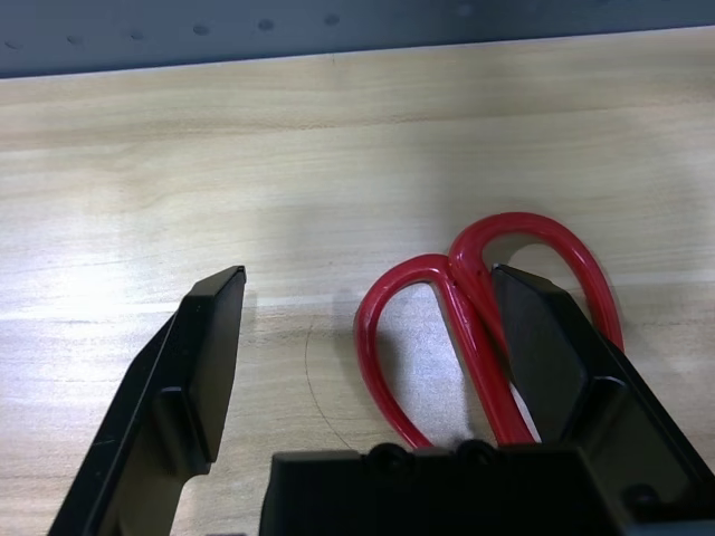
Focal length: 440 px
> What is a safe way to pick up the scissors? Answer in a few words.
Grip them by the handles.
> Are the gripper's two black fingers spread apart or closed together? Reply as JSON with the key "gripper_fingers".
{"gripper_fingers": "spread apart"}
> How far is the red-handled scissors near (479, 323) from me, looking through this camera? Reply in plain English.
Looks like 164 millimeters.
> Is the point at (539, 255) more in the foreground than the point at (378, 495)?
no
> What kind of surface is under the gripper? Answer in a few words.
A light wood-grain surface.
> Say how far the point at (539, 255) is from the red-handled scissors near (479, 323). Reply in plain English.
Around 41 millimeters, point to point.
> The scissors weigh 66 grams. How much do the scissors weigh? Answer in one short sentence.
The scissors weigh 66 grams.
